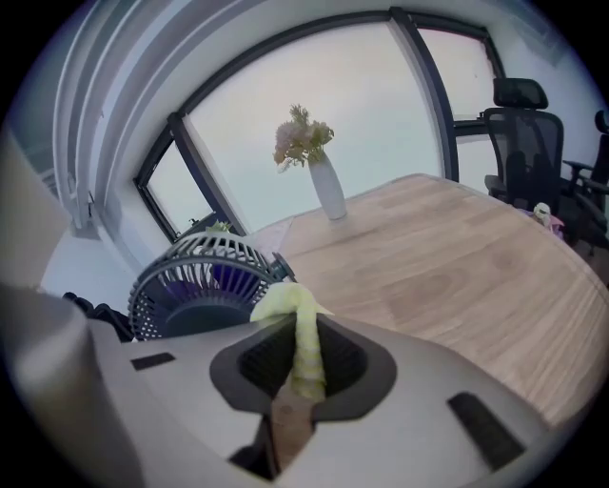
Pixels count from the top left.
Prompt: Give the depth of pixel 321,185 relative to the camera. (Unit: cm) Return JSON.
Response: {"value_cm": 38.7}

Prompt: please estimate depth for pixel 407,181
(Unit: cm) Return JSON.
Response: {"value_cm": 46.9}

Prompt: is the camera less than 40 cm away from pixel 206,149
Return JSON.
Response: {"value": false}

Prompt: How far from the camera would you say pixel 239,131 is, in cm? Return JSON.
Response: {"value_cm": 77.0}

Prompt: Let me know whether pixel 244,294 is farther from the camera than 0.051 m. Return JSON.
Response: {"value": true}

